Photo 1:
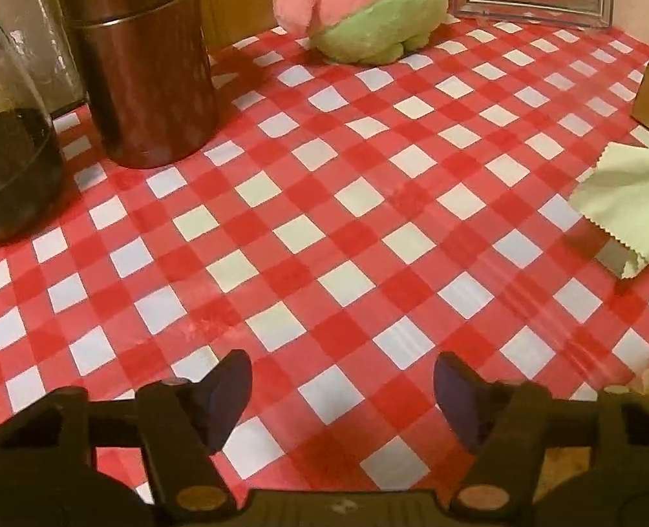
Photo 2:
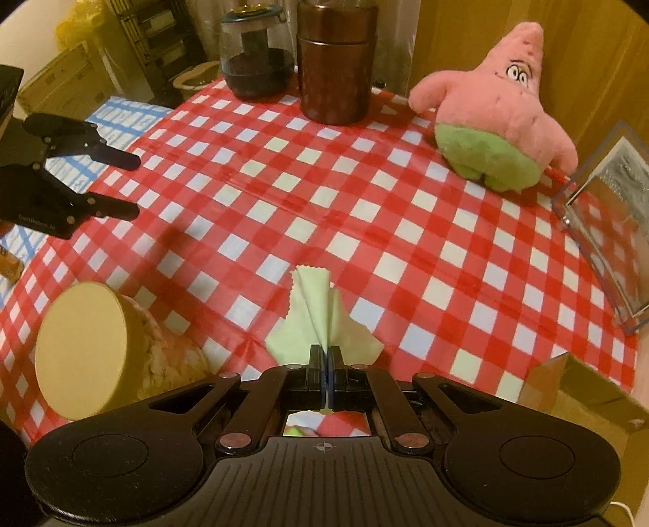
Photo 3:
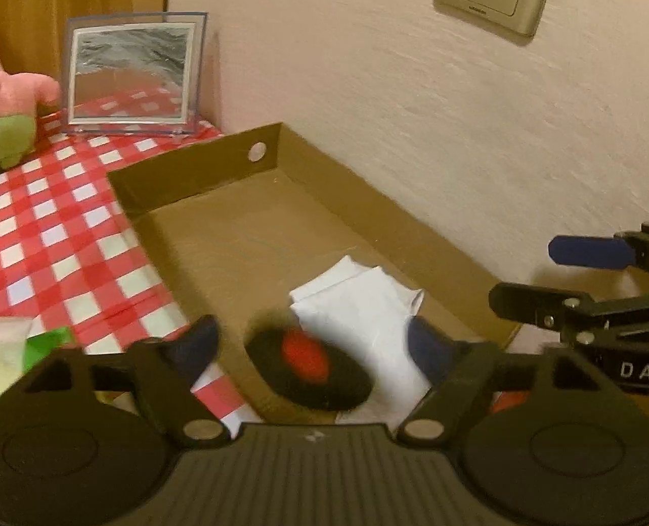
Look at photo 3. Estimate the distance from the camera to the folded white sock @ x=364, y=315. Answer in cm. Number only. 28.0
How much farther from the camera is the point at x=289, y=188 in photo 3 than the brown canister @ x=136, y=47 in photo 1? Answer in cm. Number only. 12.5
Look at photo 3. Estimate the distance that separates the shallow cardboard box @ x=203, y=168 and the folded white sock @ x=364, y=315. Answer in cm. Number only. 23.0
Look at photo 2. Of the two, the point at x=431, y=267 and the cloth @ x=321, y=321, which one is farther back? point at x=431, y=267
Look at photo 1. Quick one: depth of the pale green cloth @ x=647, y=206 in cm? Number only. 22.3
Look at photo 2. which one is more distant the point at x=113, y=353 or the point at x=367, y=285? point at x=367, y=285
